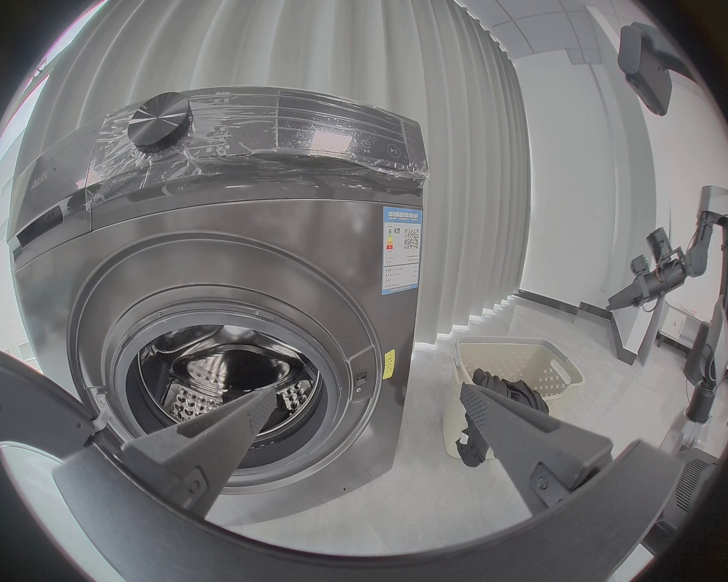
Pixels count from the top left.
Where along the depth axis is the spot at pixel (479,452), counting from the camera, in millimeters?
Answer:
Seen from the camera, the spot at pixel (479,452) lies at a depth of 314 millimeters.
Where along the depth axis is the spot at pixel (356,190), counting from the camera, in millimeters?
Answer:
Seen from the camera, the spot at pixel (356,190) lies at a depth of 194 millimeters.
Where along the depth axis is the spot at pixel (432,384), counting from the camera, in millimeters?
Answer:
Seen from the camera, the spot at pixel (432,384) lies at a depth of 850 millimeters.
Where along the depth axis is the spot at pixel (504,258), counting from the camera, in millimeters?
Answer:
Seen from the camera, the spot at pixel (504,258) lies at a depth of 1469 millimeters.
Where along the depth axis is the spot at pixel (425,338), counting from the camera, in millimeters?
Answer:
Seen from the camera, the spot at pixel (425,338) lies at a depth of 1115 millimeters.
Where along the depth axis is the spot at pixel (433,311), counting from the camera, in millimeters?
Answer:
Seen from the camera, the spot at pixel (433,311) lies at a depth of 1055 millimeters.
